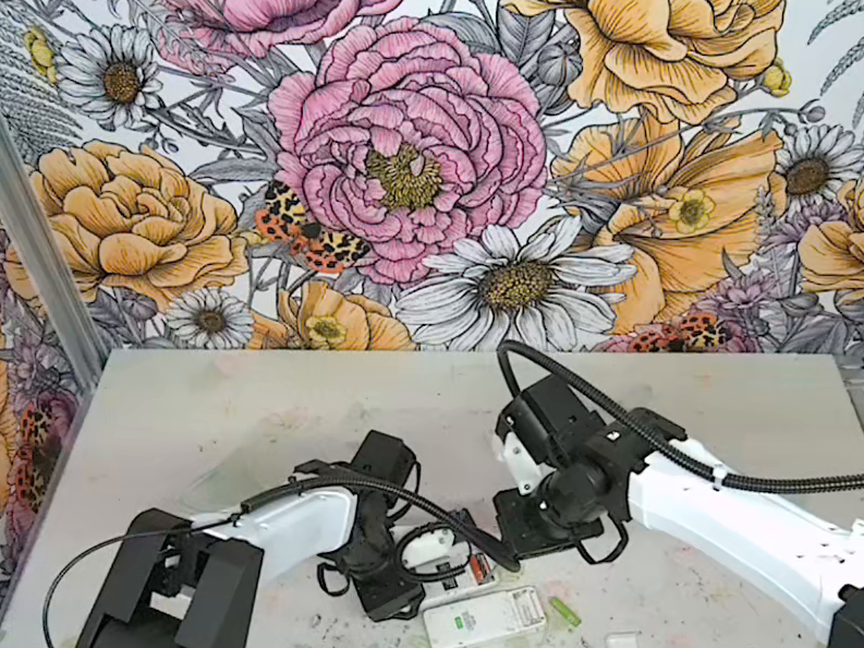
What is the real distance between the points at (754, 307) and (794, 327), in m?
0.080
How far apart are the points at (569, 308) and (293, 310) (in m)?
0.401
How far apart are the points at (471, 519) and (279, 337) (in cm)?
49.7
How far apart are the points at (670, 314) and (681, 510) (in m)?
0.681
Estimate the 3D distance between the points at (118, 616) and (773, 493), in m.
0.448
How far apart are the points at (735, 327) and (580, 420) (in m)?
0.630
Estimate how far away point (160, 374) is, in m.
1.242
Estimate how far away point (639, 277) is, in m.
1.159
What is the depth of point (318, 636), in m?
0.961
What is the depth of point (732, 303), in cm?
120.5
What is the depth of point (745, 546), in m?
0.559
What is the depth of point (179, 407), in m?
1.188
